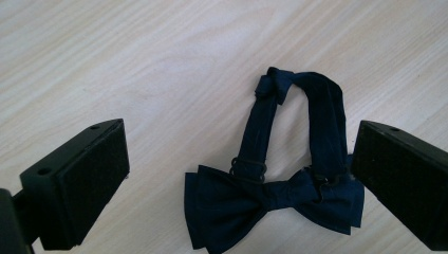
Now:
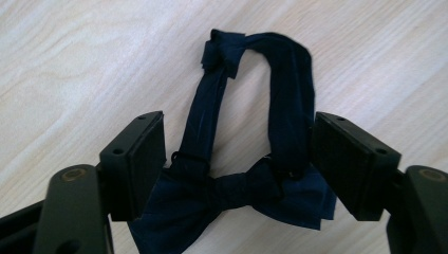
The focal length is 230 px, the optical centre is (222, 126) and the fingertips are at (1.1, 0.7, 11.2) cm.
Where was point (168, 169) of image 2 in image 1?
[228, 172]
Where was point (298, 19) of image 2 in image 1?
[329, 64]
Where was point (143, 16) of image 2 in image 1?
[211, 54]
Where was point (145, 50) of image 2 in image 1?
[211, 79]
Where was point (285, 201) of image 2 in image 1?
[322, 206]
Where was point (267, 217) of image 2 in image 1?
[307, 219]
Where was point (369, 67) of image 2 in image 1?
[384, 103]
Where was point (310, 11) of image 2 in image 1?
[337, 58]
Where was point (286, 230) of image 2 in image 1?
[322, 233]
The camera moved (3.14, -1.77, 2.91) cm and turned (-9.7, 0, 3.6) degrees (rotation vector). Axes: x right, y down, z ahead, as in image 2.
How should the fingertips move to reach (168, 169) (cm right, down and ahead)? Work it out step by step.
Match in image 1: (228, 172)
Lens distortion: small
Corrected for the turn = (228, 172) rotated by (9.7, 0, -3.6) degrees = (229, 132)
Shift in x = 229 - 168 = 61 px
Pixels from centre = 229 - 222 = 7 px
Depth = (focal length * move right - pixels from centre * move ahead) / shift = (230 * 3.14 - 7 * 2.91) / 61 = (722.2 - 20.37) / 61 = 701.83 / 61 = 11.5 cm
Right of the camera = (x - centre x) * depth / focal length = (168 - 222) * 11.5 / 230 = -2.7 cm
Down from the camera = (y - centre y) * depth / focal length = (169 - 126) * 11.5 / 230 = 2.1 cm
Offset = (right, down, depth) - fingertips = (-2.7, 2.1, 11.5) - (1.1, 0.7, 11.2) = (-3.8, 1.4, 0.3) cm
Between the fingers? maybe
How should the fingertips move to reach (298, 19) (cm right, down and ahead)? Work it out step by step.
Match in image 1: (329, 64)
Lens distortion: small
Corrected for the turn = (329, 64) rotated by (9.7, 0, -3.6) degrees = (330, 13)
Shift in x = 330 - 298 = 32 px
Pixels from centre = 330 - 222 = 108 px
Depth = (focal length * move right - pixels from centre * move ahead) / shift = (230 * 3.14 - 108 * 2.91) / 32 = (722.2 - 314.28) / 32 = 407.92 / 32 = 12.7 cm
Right of the camera = (x - centre x) * depth / focal length = (298 - 222) * 12.7 / 230 = 4.2 cm
Down from the camera = (y - centre y) * depth / focal length = (19 - 126) * 12.7 / 230 = -5.9 cm
Offset = (right, down, depth) - fingertips = (4.2, -5.9, 12.7) - (1.1, 0.7, 11.2) = (3.1, -6.6, 1.5) cm
Between the fingers? no
